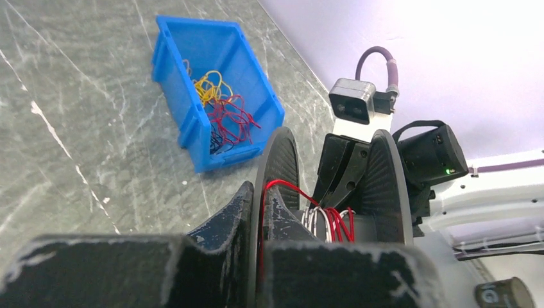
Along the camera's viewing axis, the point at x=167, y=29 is 42.3cm out.
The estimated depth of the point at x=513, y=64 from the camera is 53.9cm.
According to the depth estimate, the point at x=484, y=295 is 67.2cm from the camera.
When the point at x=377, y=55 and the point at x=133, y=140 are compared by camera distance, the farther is the point at x=377, y=55.
